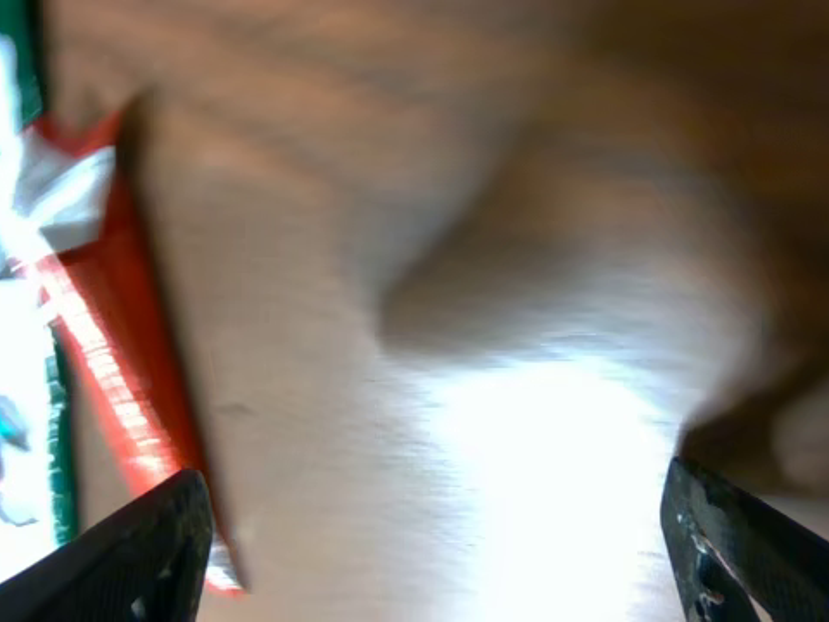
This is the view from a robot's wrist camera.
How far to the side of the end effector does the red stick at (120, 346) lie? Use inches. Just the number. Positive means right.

-2.9

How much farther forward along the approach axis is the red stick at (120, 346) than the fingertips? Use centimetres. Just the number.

4.7

